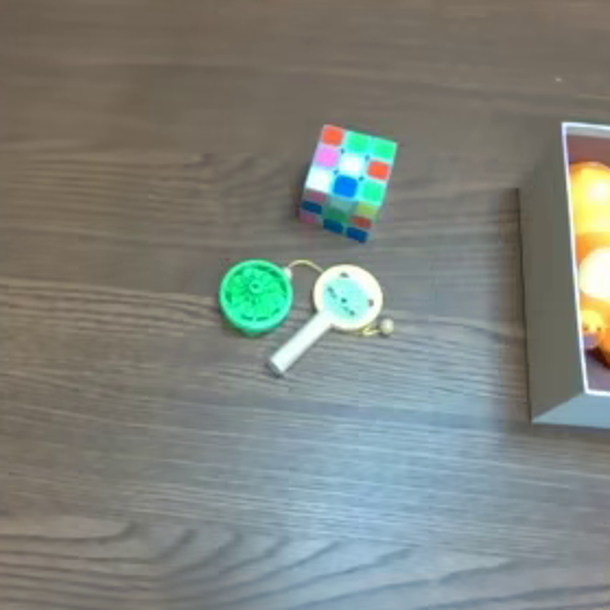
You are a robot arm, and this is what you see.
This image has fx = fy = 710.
[request] To get the colourful puzzle cube at x=355, y=158 sliding away from the green round toy, which side of it do I hit, left or right, camera view?
[reply] Left.
[request] If the colourful puzzle cube at x=355, y=158 were shoved sideways into the green round toy, which side of the colourful puzzle cube at x=355, y=158 would take the hit, left or right, as the camera sees it?
[reply] Left.
